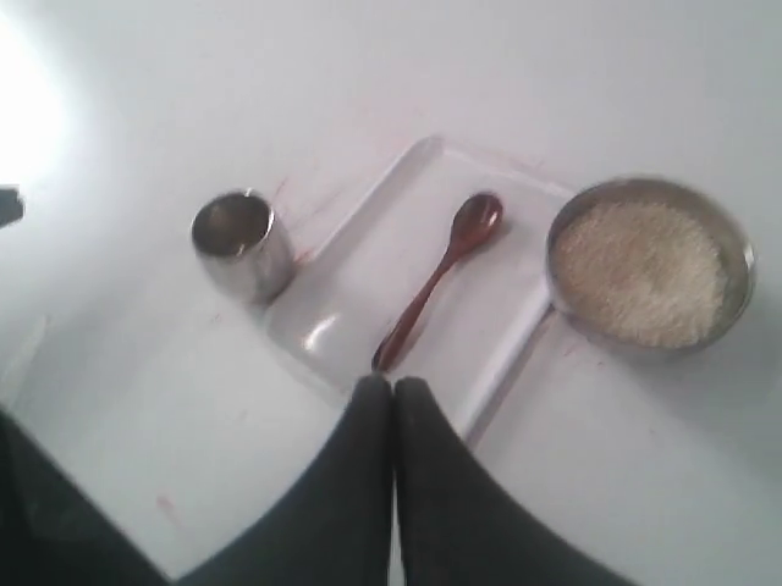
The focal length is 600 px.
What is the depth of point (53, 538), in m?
0.46
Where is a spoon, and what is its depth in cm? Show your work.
Pixel: (435, 280)
Opposite edges: (376, 349), (497, 196)
Size in the image = sqrt((497 - 376)^2 + (349 - 196)^2) = 195 px
Physical size ≈ 17.3 cm
Distance = focal length * physical size / size in the image = 600 * 17.3 / 195 = 53.2 cm
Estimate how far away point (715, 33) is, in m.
0.65
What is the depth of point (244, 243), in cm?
48.4
